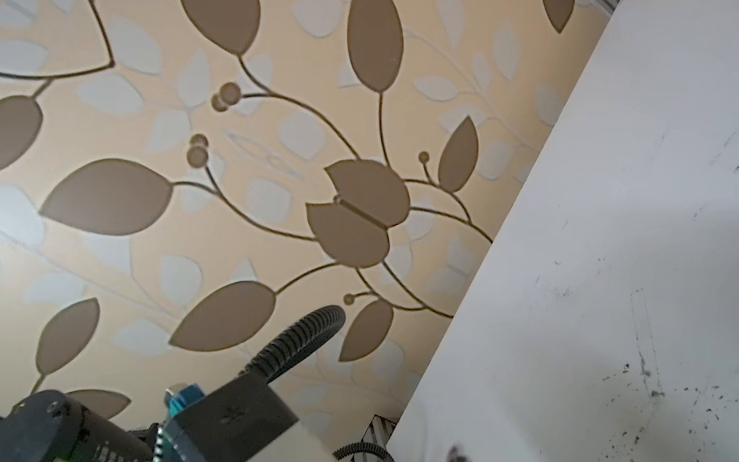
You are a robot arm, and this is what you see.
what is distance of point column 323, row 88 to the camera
around 62.6 centimetres

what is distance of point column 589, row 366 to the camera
around 33.6 centimetres

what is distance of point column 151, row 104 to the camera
around 60.3 centimetres

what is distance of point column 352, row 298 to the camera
around 66.9 centimetres

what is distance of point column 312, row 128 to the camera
around 63.1 centimetres

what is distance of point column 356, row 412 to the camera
around 69.2 centimetres

